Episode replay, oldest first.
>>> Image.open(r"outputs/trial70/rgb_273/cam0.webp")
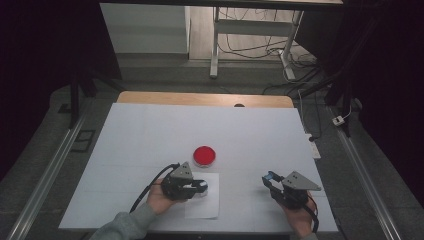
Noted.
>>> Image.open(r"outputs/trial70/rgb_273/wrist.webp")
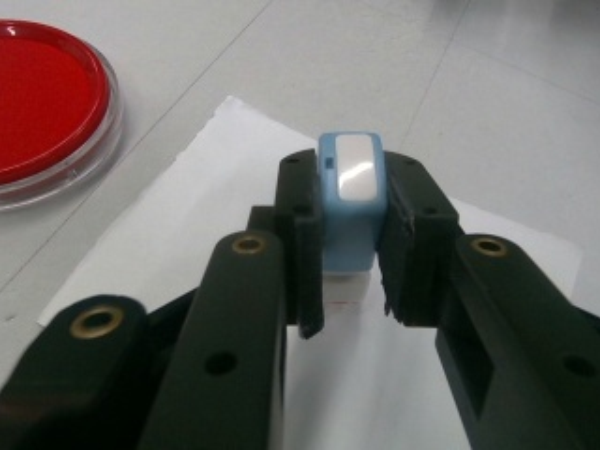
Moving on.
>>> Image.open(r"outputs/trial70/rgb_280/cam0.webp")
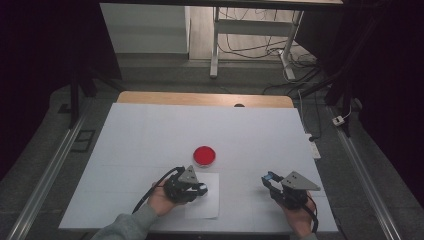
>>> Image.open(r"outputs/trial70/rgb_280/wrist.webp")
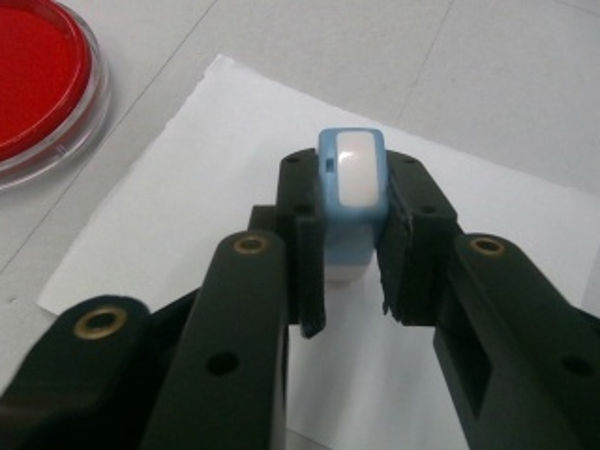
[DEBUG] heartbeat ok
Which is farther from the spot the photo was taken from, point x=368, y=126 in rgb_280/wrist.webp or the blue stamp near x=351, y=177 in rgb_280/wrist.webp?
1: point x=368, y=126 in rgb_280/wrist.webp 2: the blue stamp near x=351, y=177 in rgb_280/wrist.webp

1

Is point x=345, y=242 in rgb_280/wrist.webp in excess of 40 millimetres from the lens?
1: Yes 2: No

1

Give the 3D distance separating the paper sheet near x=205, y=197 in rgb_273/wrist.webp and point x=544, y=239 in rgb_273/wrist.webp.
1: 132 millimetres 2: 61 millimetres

1

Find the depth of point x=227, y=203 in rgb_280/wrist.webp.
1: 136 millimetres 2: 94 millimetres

1

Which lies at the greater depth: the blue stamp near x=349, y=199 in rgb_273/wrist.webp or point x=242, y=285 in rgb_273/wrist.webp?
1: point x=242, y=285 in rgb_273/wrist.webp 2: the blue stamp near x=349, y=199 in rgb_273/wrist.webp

2

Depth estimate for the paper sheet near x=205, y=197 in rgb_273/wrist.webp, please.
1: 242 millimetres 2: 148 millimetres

2

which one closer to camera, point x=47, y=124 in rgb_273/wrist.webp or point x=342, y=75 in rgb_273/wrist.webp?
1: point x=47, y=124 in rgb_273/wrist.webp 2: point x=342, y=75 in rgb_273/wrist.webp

1

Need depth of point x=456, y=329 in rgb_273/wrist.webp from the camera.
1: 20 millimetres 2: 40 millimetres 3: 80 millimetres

3

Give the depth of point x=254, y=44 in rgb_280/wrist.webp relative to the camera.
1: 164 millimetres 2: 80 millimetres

1

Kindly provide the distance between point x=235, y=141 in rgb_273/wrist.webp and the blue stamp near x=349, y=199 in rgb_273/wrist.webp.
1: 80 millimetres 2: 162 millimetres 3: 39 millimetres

1

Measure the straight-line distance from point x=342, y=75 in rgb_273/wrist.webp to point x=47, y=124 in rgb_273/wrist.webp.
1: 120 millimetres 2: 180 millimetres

1

